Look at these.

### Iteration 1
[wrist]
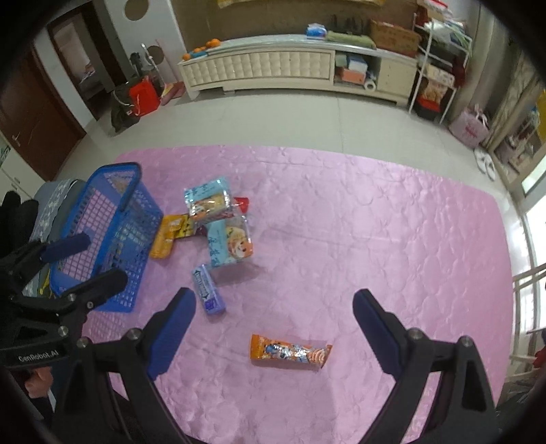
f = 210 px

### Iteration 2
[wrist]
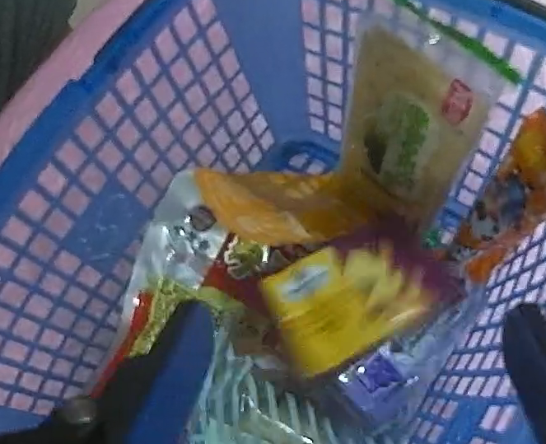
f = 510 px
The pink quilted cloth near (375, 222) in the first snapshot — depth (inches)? 12.9 inches
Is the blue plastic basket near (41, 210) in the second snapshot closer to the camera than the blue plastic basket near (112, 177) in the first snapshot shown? Yep
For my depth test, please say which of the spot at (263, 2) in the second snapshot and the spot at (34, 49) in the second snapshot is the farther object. The spot at (34, 49) in the second snapshot
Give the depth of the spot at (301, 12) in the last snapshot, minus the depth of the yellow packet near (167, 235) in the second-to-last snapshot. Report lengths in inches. -5.9 inches
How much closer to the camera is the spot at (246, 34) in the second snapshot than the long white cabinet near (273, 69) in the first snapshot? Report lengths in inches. 35.6 inches
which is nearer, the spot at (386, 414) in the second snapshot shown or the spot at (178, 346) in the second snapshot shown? The spot at (178, 346) in the second snapshot shown
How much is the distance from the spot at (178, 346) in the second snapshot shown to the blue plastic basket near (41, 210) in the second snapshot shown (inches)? 3.7 inches
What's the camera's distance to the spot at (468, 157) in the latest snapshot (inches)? 7.1 inches
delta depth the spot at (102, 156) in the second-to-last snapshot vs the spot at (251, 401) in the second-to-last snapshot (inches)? 41.7 inches
